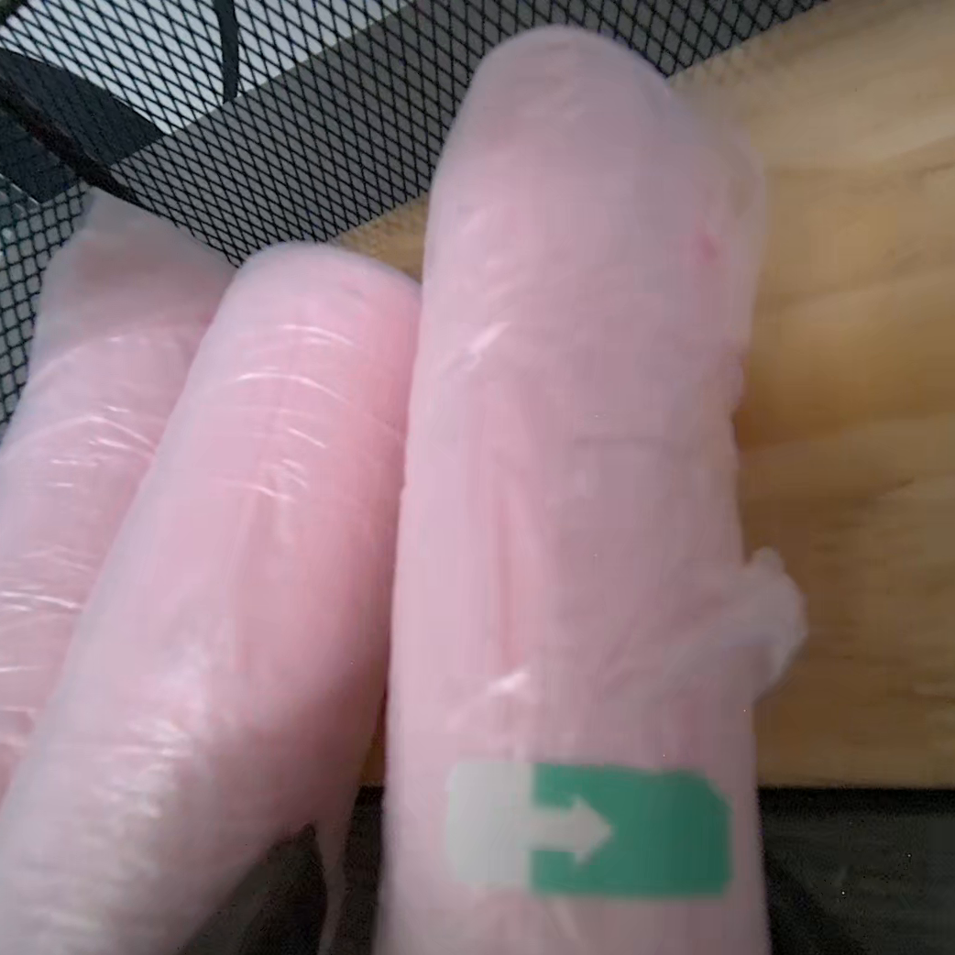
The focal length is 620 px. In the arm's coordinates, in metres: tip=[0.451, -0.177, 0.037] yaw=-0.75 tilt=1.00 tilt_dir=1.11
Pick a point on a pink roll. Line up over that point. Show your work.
Pink roll: pixel (135, 280)
Spot straight below the gripper: (504, 876)
Gap right in the image ≈ -0.074 m
Gap up in the image ≈ 0.113 m
Image right, in the arm's axes = (cos(yaw), sin(yaw)) = (cos(-0.75), sin(-0.75)) = (0.732, -0.682)
Image up, in the arm's axes = (-sin(yaw), cos(yaw)) = (0.682, 0.732)
Move = gap right * image right + gap up * image up = -0.074 * (0.732, -0.682) + 0.113 * (0.682, 0.732) = (0.023, 0.133) m
Target = tip + move = (0.451, -0.177) + (0.023, 0.133) = (0.474, -0.044) m
Length of the move = sqrt(0.023^2 + 0.133^2) = 0.135 m
Lined up already (within 0.02 m)? 0.135 >= 0.02, so no
